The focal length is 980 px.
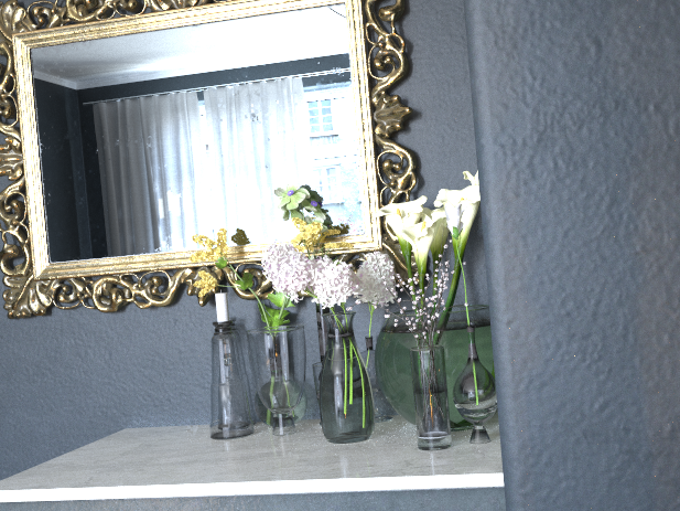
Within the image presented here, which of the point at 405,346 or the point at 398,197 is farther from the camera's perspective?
the point at 398,197

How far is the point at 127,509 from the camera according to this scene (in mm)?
1708

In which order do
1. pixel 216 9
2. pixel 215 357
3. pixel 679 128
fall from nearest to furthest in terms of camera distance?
1. pixel 679 128
2. pixel 215 357
3. pixel 216 9

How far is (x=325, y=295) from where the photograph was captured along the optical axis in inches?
72.9

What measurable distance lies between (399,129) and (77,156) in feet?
2.59

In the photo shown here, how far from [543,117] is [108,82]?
1526mm

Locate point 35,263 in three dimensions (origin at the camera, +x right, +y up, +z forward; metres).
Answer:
(-0.74, -0.02, 2.38)

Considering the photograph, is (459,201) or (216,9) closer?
(459,201)

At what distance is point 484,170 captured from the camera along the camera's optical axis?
1063mm

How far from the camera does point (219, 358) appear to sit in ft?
6.87

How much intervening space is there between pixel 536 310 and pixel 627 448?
175 millimetres

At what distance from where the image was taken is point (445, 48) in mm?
2170

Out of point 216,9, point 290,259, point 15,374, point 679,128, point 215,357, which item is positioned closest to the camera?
point 679,128

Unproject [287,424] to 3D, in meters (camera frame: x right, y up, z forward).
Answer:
(-0.11, -0.36, 2.07)

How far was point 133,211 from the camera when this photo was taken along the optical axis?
2.33 m

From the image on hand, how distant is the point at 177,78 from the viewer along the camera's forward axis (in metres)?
2.30

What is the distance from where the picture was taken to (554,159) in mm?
1044

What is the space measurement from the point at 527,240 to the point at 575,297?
8 cm

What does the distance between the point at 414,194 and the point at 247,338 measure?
49cm

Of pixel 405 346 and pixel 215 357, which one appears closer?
pixel 405 346

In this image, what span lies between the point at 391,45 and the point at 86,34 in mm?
741

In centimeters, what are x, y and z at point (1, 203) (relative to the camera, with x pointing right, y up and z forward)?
(-83, 13, 240)

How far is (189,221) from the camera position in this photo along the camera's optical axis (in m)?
2.30
